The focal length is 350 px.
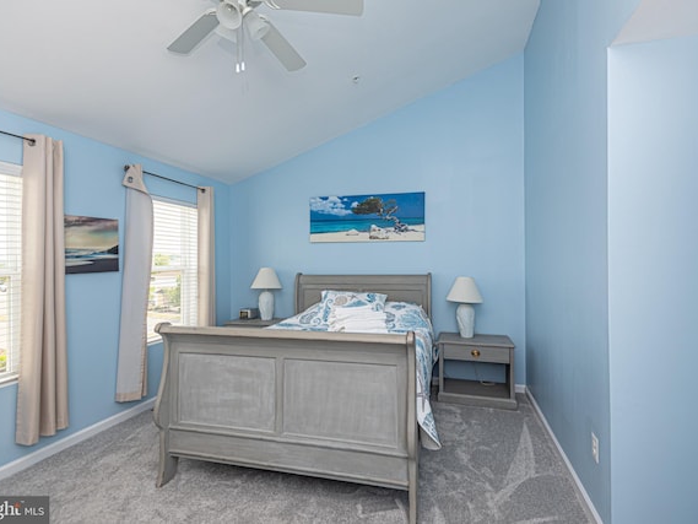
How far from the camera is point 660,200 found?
147cm

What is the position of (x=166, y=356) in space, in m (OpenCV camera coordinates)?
(-1.09, 0.57, 2.13)

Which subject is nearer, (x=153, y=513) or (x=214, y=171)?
(x=153, y=513)

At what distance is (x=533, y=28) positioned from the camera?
307 centimetres

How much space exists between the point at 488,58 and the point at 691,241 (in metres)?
2.80

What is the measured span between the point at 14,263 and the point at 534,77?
4230mm

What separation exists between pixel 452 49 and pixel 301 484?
3.62m

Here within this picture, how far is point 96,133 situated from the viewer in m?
2.70

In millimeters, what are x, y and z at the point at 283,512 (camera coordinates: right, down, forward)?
(-343, 1328, 1864)

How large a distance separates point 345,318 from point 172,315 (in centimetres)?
181

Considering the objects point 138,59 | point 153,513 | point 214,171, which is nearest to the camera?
point 153,513

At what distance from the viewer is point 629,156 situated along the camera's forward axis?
1.48 meters

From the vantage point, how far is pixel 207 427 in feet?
6.83

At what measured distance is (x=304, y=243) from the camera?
13.9ft

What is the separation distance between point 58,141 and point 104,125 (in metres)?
0.33

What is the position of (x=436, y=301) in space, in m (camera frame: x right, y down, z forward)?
(0.94, 0.42, 3.75)

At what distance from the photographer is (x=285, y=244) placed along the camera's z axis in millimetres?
4313

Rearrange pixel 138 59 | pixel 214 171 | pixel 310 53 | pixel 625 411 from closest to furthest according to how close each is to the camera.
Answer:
pixel 625 411, pixel 138 59, pixel 310 53, pixel 214 171

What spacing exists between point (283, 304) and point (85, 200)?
2.23 metres

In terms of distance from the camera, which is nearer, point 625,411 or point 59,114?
point 625,411

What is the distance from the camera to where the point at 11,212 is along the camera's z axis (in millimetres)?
2319

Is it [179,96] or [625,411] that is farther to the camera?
[179,96]

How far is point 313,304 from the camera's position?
4.04 m
